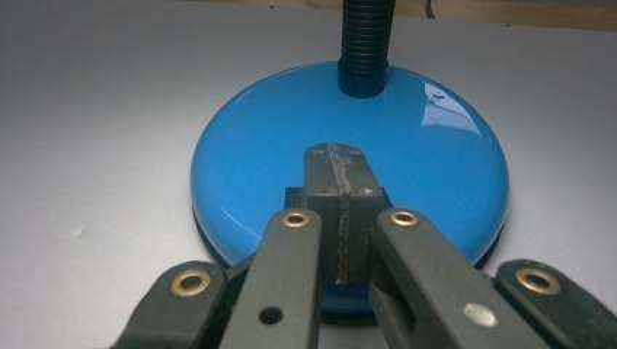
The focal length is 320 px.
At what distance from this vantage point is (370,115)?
0.15m

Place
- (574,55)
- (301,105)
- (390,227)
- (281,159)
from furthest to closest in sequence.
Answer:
(574,55)
(301,105)
(281,159)
(390,227)

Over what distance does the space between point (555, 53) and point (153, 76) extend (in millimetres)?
289

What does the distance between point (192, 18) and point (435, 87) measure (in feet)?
0.78

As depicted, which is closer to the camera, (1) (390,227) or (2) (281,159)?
(1) (390,227)

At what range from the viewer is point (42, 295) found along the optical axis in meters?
0.12

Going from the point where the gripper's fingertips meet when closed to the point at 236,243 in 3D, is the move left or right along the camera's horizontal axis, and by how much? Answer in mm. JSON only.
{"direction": "left", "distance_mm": 34}

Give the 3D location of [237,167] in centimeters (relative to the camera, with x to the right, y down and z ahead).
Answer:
(-2.9, -0.3, 12.9)

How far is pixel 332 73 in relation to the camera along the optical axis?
171mm

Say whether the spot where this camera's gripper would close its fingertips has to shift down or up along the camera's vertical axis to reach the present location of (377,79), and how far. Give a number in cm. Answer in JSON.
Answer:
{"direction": "up", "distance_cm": 5.2}

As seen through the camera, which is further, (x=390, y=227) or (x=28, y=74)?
(x=28, y=74)

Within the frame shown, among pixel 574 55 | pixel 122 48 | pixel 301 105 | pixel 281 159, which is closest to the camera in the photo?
pixel 281 159

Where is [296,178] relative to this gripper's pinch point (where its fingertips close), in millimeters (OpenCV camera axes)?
(-13, -5, 11)

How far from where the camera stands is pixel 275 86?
165mm

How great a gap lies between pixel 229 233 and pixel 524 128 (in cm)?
16.7

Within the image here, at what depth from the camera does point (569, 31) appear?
24.5 cm

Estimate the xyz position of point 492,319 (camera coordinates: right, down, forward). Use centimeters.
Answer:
(2.7, 2.1, 4.6)

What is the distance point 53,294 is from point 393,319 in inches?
5.16

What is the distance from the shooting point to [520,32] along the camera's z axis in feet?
0.81

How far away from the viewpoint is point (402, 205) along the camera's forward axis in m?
0.12

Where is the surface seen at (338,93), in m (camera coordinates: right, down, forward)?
(0.015, -0.040, 0.159)

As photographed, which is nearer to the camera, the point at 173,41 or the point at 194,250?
the point at 194,250

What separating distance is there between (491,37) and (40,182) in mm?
312

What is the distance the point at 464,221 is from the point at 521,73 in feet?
0.51

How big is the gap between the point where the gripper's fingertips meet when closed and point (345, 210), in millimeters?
32

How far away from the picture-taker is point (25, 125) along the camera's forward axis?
195 mm

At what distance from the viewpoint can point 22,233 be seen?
0.14 metres
